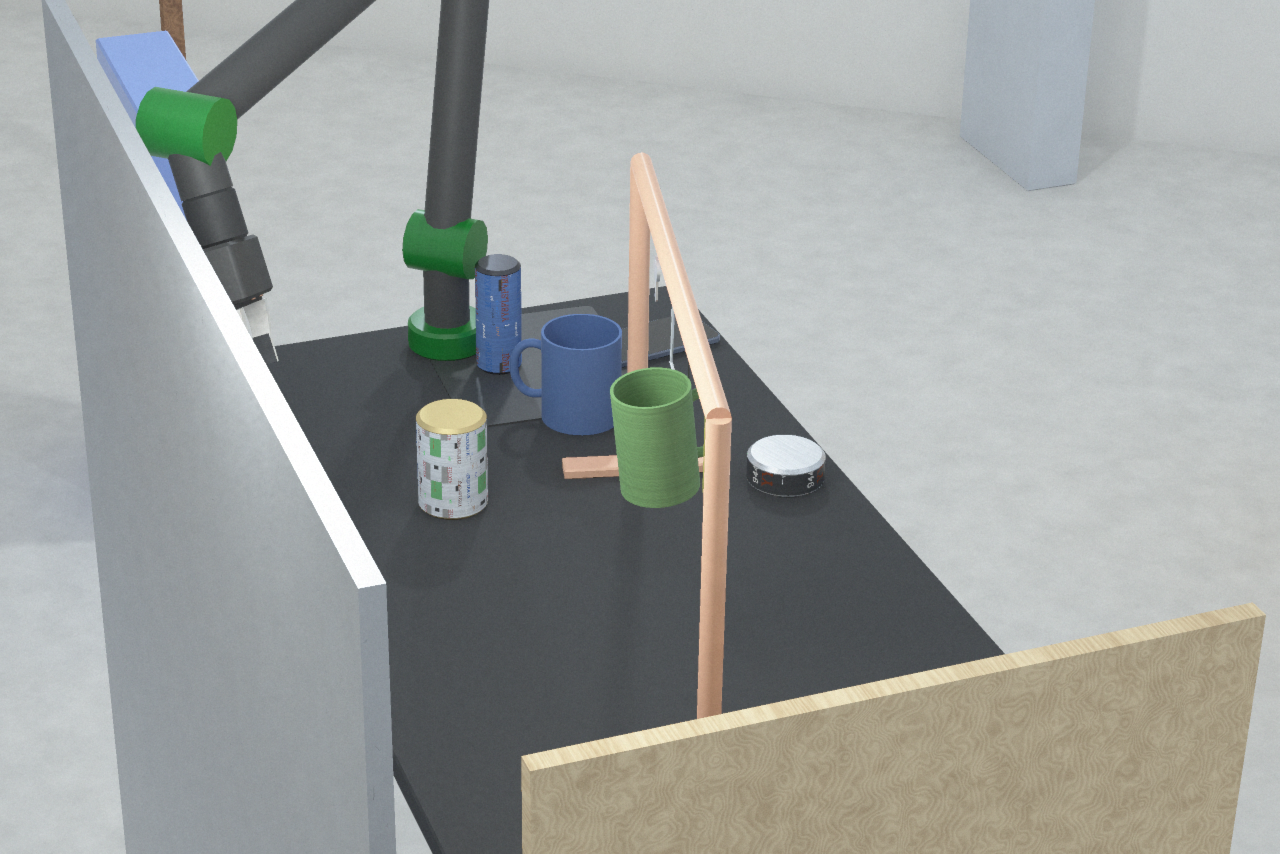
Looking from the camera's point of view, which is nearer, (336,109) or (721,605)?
(721,605)

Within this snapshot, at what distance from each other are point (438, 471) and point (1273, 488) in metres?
2.250

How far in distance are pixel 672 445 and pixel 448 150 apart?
29.32 inches

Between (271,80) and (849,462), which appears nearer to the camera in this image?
(271,80)

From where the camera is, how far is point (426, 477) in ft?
9.167

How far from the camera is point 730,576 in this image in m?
2.722

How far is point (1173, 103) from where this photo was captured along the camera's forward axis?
19.395 ft

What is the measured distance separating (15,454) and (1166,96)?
106.53 inches

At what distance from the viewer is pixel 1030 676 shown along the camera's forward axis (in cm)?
209.8

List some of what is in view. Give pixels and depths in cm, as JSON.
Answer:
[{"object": "mug", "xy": [575, 372], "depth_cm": 293.5}]

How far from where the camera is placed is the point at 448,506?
110.21 inches

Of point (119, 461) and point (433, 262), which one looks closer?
point (119, 461)

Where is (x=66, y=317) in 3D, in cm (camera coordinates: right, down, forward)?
(-110.5, -21.1, 511.9)

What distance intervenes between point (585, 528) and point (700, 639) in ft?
1.517

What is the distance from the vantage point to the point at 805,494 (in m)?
2.863

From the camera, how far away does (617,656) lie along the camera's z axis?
2590 millimetres

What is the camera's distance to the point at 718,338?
3.174 metres

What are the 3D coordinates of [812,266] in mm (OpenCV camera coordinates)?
(348, -324, 5367)
